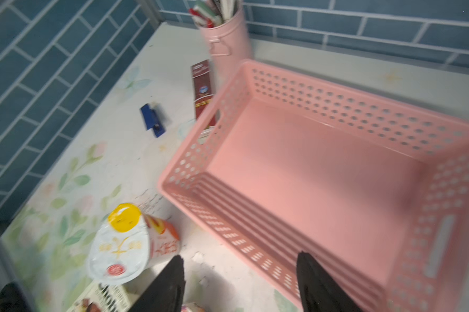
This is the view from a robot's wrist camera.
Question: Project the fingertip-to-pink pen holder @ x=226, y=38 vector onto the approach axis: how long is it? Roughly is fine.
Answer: ~33 centimetres.

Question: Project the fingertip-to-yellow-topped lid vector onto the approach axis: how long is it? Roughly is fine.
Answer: ~12 centimetres.

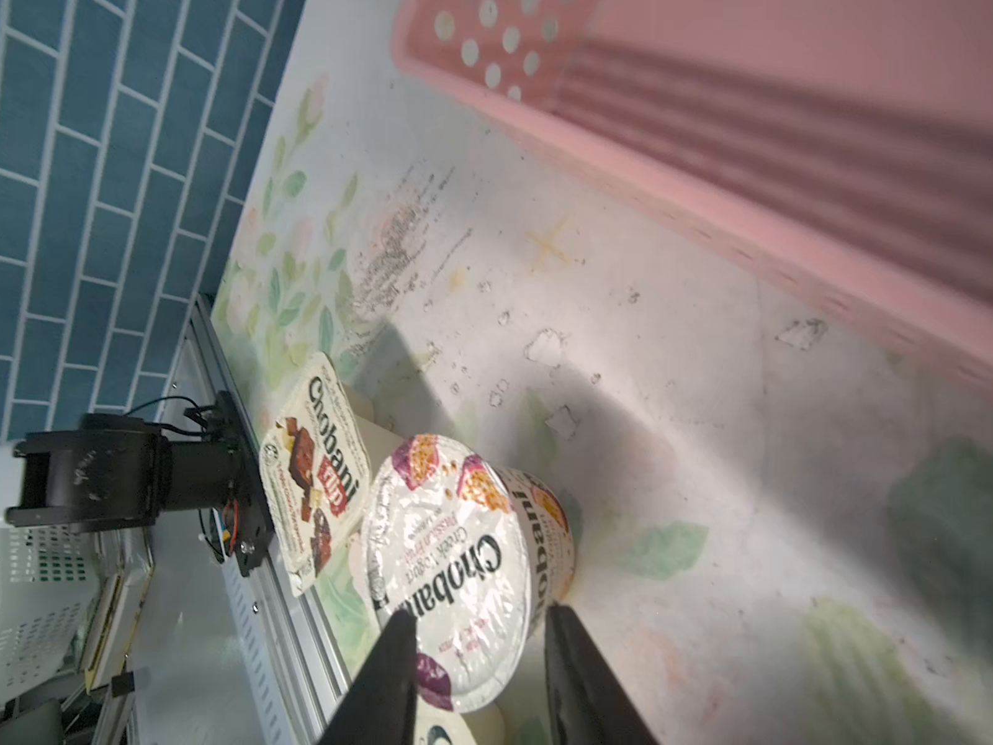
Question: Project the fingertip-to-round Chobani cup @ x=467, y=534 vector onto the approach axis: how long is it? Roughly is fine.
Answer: ~5 centimetres.

